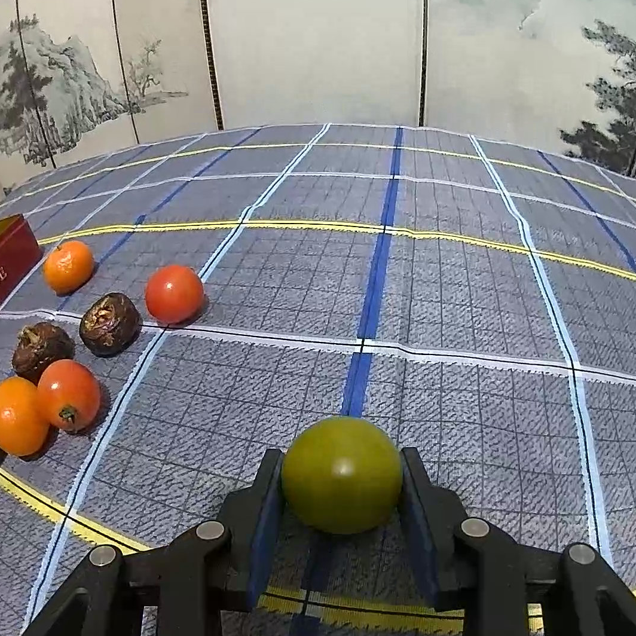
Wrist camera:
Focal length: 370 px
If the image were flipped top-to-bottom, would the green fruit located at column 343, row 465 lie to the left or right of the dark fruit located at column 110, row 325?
right
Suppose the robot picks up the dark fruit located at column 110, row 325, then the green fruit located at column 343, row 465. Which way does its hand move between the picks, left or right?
right
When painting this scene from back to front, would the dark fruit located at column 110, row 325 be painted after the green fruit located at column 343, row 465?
no
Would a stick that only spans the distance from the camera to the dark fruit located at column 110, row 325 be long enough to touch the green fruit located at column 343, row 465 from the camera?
yes
